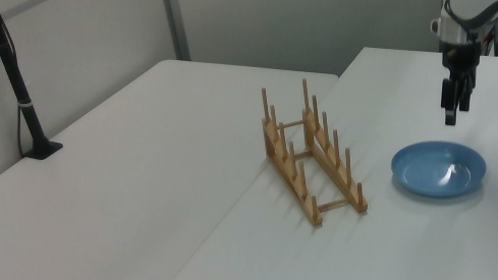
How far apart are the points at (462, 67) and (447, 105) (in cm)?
8.0
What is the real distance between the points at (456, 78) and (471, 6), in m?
0.21
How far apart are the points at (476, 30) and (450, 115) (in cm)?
17.5
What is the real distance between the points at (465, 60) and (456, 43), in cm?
3.9
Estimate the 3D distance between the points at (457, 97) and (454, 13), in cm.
21.3
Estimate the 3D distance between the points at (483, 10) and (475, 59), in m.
0.19
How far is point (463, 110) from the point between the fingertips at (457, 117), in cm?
4.2
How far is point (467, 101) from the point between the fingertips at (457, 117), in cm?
4.9
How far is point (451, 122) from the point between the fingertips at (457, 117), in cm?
5.7
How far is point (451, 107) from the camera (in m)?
1.26
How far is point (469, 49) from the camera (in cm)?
123.2
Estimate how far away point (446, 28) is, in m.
1.22
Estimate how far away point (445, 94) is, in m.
1.25
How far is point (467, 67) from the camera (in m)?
1.25
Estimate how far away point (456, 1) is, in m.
1.08
